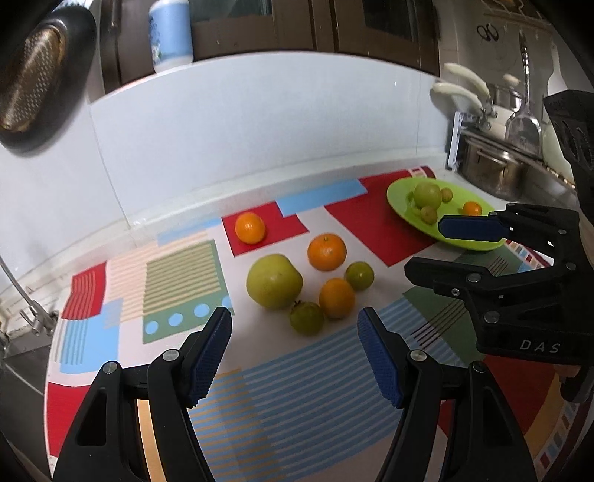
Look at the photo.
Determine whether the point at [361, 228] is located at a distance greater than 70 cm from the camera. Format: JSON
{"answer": false}
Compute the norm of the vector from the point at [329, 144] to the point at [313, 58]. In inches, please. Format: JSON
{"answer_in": 6.0}
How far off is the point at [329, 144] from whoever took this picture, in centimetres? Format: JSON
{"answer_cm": 35.3}
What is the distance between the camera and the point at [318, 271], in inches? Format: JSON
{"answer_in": 9.7}
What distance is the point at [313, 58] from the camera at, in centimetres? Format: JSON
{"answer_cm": 24.9}
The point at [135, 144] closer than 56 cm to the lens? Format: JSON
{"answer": true}
